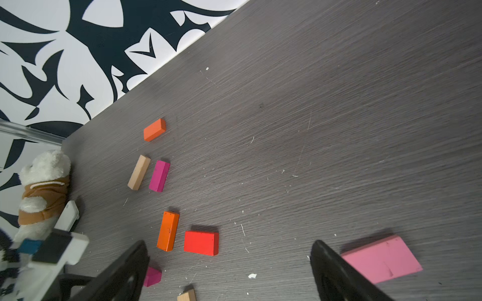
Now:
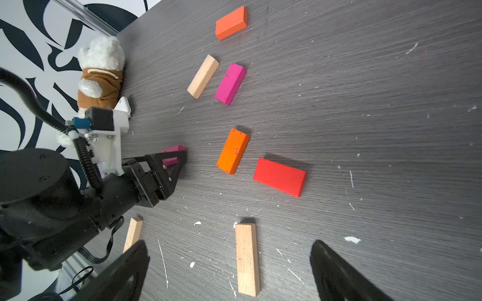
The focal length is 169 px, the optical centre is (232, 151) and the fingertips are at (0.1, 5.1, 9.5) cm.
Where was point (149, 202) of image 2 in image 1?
out of view
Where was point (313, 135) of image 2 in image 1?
[217, 203]
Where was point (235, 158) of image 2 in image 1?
[170, 236]
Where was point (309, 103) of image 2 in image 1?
[211, 180]
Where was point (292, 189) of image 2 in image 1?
[209, 251]
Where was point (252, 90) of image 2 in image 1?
[175, 177]
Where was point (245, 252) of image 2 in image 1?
out of view
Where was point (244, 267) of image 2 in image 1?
out of view
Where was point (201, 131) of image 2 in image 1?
[144, 218]
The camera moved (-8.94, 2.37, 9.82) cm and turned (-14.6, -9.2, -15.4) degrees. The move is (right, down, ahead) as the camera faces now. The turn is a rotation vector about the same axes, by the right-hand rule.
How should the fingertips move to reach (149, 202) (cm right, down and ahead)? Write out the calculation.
In image 1: out of view, so can't triangulate
Estimated depth ~ 24.3 cm
Right of the camera ~ -11.9 cm
Down from the camera ~ 6.8 cm
Offset = (right, down, depth) - fingertips = (-11.9, 6.8, 24.3) - (0.1, 5.1, 9.5) = (-12.0, 1.7, 14.8) cm
If I closed now, would that point be between the fingertips? no
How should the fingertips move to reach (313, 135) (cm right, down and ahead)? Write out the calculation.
In image 1: (217, 203)
Lens distortion: small
Without the rotation = (217, 203) rotated by (14.6, 9.2, 15.4) degrees = (237, 157)
Shift in x = 237 - 313 = -76 px
Pixels from centre = 237 - 232 = 5 px
Depth = (focal length * move right - pixels from centre * move ahead) / shift = (169 * (-8.94) - 5 * 9.82) / (-76) = (-1510.86 - 49.1) / (-76) = -1559.96 / (-76) = 20.5 cm
Right of the camera ~ 9.9 cm
Down from the camera ~ -1.8 cm
Offset = (right, down, depth) - fingertips = (9.9, -1.8, 20.5) - (0.1, 5.1, 9.5) = (9.8, -6.9, 11.0) cm
If I closed now, would that point be between the fingertips? no
